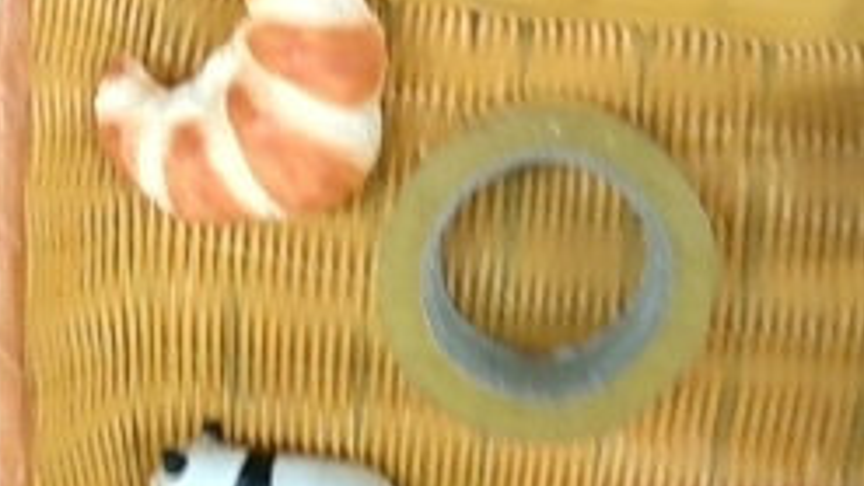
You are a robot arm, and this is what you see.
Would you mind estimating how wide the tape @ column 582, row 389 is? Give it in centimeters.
around 11.1 cm
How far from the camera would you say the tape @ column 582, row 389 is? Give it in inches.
around 17.9 in
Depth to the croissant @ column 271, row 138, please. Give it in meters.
around 0.434 m
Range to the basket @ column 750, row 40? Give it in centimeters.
around 47.0 cm
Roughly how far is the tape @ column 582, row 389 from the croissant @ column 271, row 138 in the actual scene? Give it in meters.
around 0.132 m
